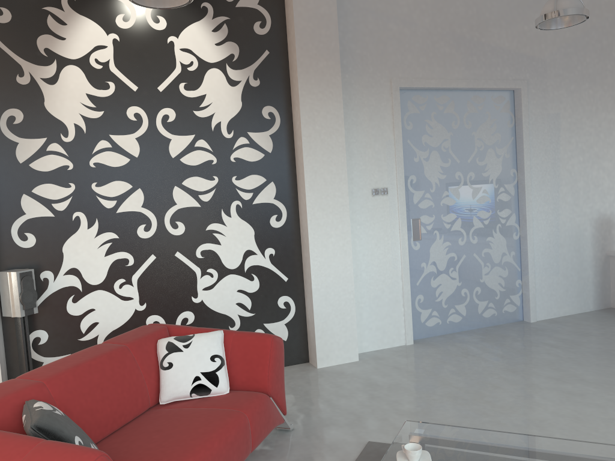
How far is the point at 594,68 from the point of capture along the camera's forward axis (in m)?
5.88

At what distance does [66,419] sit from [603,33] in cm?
638

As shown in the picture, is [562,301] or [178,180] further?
[562,301]

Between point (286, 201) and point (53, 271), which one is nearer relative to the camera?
point (53, 271)

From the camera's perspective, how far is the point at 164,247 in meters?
4.35

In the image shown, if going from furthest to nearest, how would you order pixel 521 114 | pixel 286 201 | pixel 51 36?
pixel 521 114
pixel 286 201
pixel 51 36

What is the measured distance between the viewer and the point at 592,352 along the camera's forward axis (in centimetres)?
458

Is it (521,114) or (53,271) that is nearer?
(53,271)

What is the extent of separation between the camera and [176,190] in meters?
4.37

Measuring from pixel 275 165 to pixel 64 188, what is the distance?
5.59 ft

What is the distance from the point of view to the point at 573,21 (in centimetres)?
419

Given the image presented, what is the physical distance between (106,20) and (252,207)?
1.86 metres

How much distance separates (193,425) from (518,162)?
443 cm

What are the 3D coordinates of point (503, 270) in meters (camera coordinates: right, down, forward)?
(2.08, 0.42, 5.66)

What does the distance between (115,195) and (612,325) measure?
4.91 m

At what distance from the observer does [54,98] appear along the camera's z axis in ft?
13.2

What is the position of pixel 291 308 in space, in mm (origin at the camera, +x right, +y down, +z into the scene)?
(-142, 700, 4756)

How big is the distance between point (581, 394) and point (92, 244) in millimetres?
3765

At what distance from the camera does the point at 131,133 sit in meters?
4.23

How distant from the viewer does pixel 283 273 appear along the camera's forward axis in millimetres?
4714

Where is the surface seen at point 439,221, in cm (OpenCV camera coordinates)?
(133, -9, 536)

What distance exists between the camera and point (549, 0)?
4056mm

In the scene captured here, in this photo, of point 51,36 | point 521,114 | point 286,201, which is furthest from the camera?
point 521,114
